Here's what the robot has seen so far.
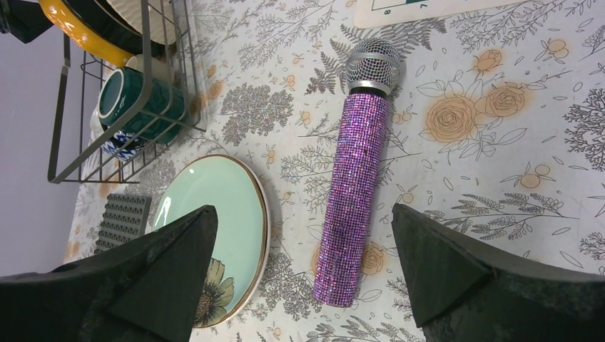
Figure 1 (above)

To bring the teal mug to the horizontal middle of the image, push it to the right.
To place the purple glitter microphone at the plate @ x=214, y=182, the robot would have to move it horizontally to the left in the image.
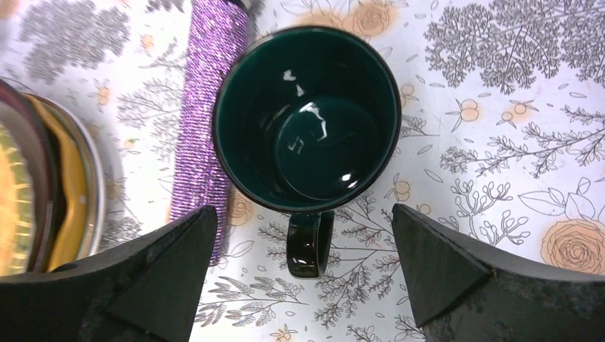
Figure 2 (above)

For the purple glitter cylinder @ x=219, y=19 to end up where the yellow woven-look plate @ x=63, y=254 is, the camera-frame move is 104mm left, 160mm down and 3mm back.
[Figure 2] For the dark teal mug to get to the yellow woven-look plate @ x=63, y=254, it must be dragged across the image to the left.
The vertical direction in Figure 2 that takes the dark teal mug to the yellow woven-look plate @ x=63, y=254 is down.
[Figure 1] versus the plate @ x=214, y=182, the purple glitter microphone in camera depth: closer
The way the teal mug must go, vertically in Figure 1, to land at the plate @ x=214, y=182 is down.
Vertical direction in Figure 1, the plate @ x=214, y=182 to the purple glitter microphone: up.
